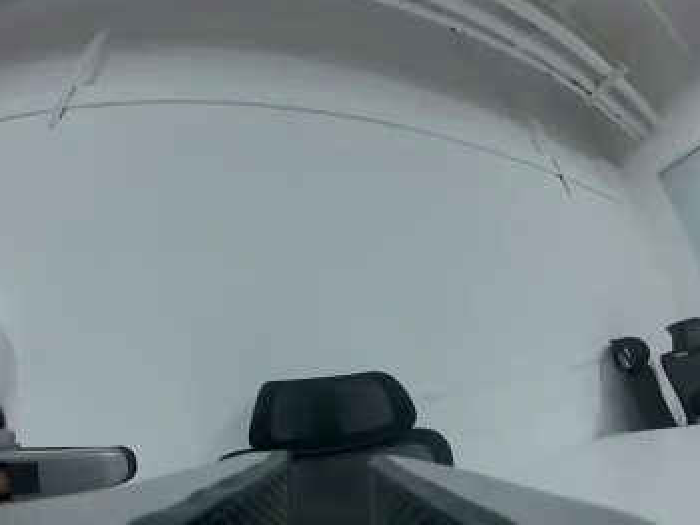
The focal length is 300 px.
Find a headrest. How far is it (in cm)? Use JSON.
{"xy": [352, 411], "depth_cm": 66.9}
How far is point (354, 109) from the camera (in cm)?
115.6
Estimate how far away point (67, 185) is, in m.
0.74
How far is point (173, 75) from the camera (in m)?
1.03
